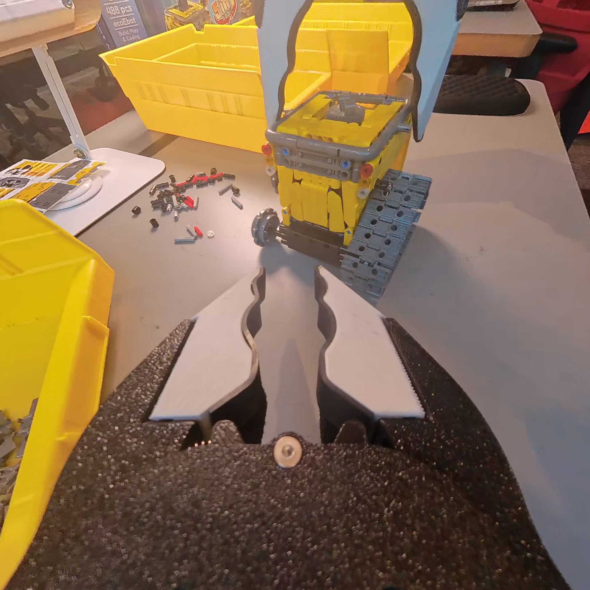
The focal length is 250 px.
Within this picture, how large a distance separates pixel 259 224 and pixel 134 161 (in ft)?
0.952

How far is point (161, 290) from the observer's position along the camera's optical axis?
24.4 centimetres

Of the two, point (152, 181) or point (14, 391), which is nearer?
point (14, 391)

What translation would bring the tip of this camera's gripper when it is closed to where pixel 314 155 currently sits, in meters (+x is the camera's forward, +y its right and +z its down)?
(0.020, 0.014, -0.083)

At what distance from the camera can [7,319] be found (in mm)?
219

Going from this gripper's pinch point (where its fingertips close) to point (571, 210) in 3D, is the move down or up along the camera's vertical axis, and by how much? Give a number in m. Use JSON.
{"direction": "up", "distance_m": 0.079}

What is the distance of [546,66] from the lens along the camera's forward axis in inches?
27.98

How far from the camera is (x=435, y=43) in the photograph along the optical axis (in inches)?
5.81

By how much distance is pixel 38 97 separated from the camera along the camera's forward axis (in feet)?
5.597

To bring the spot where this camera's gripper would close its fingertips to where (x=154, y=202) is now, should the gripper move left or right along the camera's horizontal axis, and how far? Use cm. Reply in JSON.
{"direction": "left", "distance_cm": 18.0}

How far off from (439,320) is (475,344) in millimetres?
31

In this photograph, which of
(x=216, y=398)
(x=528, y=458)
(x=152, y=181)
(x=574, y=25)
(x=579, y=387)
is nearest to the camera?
(x=216, y=398)

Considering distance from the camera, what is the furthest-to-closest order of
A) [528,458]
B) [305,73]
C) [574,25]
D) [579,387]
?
[574,25], [305,73], [579,387], [528,458]

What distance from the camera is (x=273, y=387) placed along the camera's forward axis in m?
0.186

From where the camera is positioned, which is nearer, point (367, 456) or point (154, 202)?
point (367, 456)

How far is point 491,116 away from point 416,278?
39.7 centimetres

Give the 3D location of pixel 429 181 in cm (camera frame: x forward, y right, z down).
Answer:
(19.7, 10.7, -9.0)

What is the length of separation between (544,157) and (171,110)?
1.796 ft

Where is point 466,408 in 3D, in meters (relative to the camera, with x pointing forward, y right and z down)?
(0.065, 0.045, 0.030)

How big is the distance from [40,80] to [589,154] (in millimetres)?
3504

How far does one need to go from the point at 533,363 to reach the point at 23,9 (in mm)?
524

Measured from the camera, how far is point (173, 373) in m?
0.073

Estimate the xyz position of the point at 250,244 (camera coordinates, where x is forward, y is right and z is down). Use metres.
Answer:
(0.274, -0.049, -0.056)

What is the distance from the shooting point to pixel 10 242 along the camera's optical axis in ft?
0.581

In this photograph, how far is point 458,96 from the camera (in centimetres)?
42.1

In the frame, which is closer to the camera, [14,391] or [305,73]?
[14,391]

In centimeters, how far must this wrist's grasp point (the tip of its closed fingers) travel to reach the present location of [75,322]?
15.3
